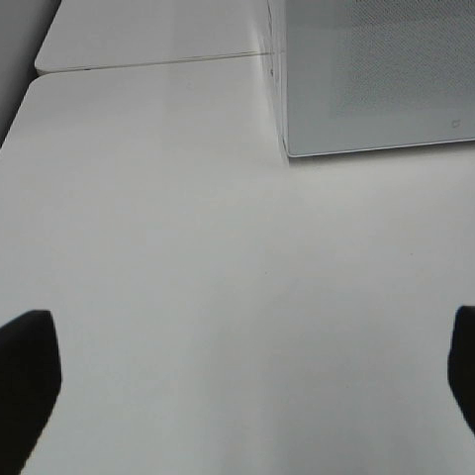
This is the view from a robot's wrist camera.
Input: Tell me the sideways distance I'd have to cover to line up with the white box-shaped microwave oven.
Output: Right: 4.3 inches
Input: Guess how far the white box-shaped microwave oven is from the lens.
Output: 17.4 inches
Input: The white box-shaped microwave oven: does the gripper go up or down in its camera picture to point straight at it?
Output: Up
